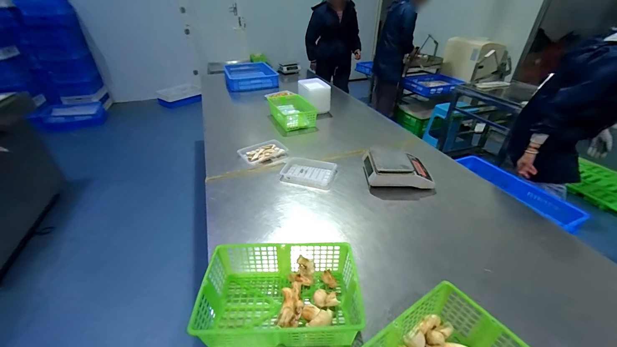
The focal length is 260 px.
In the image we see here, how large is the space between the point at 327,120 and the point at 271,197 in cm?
90.2

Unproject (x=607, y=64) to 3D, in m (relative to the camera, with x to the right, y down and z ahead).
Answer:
(1.199, -0.437, 1.059)

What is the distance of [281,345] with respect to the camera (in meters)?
0.561

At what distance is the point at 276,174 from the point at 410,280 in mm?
624

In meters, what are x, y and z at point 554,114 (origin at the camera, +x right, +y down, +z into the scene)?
(1.123, -0.272, 1.206)

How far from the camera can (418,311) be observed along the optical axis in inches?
21.77

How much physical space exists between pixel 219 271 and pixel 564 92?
1573mm

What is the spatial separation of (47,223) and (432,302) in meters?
2.118

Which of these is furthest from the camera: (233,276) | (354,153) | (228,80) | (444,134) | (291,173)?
(444,134)

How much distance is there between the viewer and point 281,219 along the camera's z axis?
904 mm

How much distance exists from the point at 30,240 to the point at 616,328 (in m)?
2.430

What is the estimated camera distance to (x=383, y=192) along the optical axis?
996 millimetres

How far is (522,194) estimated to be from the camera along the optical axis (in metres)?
1.306

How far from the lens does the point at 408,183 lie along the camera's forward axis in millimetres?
1001

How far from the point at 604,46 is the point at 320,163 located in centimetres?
123.0

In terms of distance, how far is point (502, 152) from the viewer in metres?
1.802

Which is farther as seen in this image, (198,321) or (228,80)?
(228,80)

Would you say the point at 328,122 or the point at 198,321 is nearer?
the point at 198,321

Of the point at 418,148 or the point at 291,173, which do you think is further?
the point at 418,148

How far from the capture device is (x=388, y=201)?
957 millimetres

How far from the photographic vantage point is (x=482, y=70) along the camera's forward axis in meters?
2.189

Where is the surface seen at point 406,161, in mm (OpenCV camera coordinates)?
(377, -47, 1013)

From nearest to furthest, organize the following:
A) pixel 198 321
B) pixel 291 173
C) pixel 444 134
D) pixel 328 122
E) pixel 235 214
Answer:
pixel 198 321 < pixel 235 214 < pixel 291 173 < pixel 328 122 < pixel 444 134
